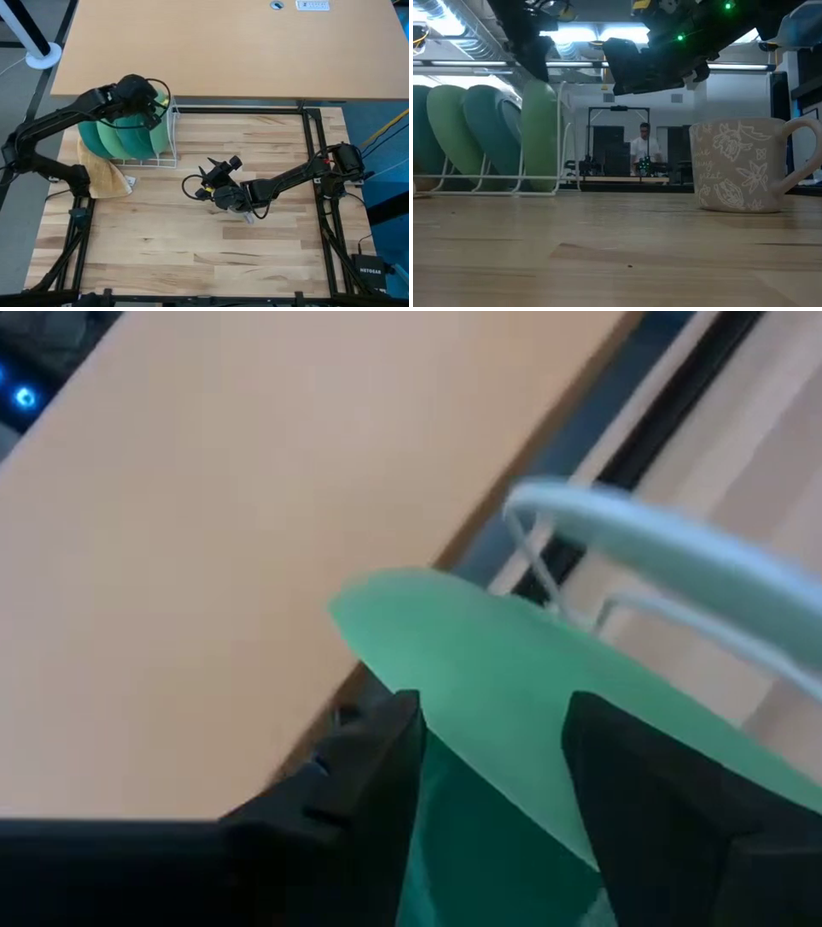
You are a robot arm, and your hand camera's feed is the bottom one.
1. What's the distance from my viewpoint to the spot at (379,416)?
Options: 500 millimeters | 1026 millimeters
500 millimeters
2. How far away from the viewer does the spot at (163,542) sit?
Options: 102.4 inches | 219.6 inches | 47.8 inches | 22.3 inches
22.3 inches
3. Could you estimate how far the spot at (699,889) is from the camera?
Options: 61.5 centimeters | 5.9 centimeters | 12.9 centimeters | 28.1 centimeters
5.9 centimeters
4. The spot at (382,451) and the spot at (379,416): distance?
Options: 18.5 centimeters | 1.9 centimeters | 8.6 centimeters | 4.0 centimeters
4.0 centimeters
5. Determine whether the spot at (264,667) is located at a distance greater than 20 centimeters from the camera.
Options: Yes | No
Yes
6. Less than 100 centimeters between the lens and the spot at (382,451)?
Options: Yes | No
Yes
